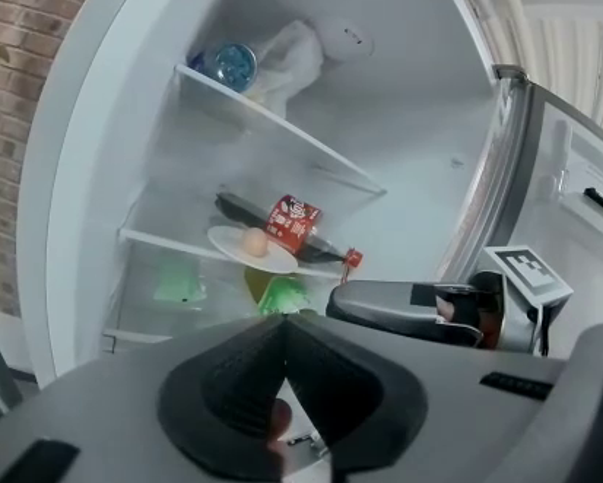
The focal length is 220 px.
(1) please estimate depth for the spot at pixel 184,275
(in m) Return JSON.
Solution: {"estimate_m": 0.435}
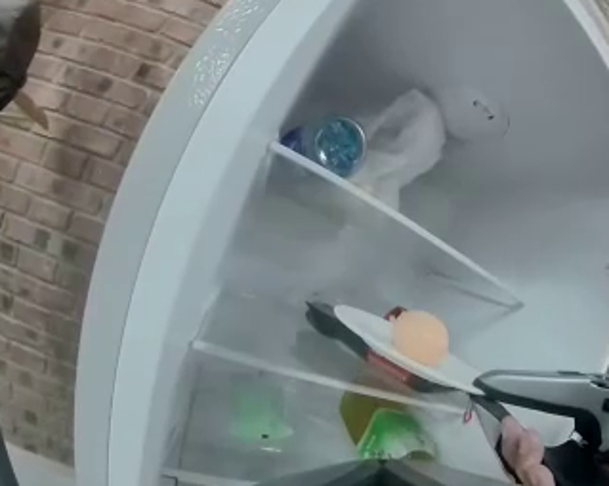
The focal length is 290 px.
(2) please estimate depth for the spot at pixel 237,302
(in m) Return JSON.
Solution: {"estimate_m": 0.535}
